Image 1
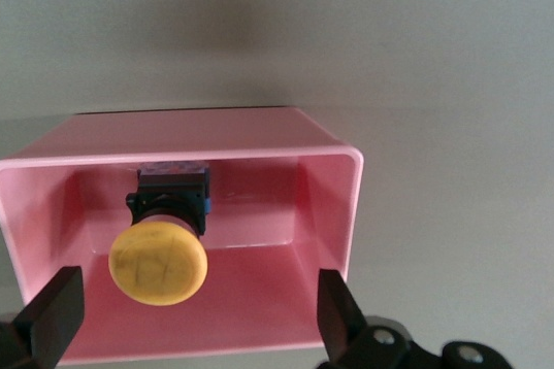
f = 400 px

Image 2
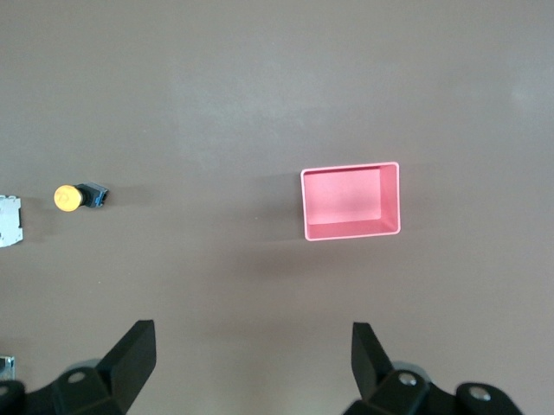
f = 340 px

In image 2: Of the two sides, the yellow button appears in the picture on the left.
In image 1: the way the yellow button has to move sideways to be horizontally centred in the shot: right.
